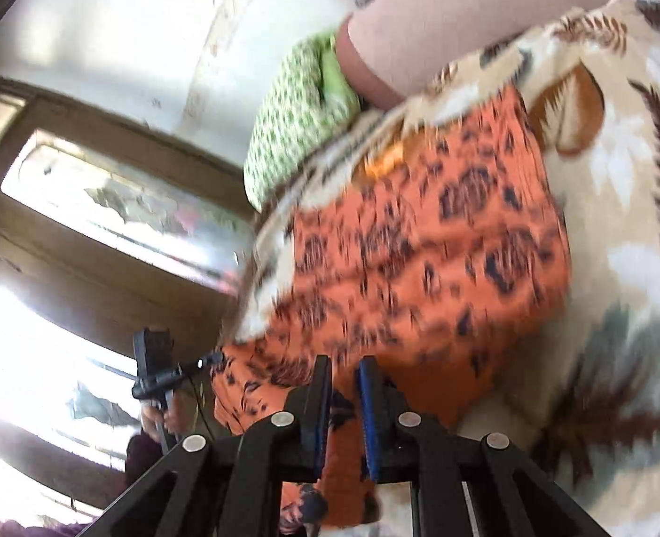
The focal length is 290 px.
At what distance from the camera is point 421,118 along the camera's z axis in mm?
431

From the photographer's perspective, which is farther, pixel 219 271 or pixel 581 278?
pixel 219 271

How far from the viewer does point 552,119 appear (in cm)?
21.1

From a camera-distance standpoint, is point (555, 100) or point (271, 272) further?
point (271, 272)

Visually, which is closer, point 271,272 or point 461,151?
point 461,151

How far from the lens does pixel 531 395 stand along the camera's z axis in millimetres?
151

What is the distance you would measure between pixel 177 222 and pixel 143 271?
0.29 meters

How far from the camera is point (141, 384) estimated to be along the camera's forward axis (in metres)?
0.37

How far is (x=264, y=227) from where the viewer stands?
32.09 inches

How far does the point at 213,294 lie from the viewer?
115.3cm

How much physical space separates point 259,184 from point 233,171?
20.86 inches

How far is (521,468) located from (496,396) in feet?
0.50

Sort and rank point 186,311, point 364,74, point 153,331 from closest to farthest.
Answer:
point 153,331
point 364,74
point 186,311

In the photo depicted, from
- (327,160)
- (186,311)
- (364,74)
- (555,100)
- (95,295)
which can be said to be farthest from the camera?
(186,311)

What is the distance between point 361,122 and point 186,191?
90.9cm

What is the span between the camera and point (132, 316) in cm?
89.9

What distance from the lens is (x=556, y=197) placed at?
195 mm

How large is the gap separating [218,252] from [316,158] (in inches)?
29.15

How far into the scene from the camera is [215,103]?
103.4 centimetres

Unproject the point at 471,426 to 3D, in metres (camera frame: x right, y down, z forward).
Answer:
(0.108, 0.120, 0.176)

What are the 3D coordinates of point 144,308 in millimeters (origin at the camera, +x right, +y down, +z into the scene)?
(-720, 144, 938)

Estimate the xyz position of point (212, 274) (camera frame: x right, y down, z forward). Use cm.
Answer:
(-52.3, 2.3, 120.6)

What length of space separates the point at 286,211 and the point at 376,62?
45.8 centimetres
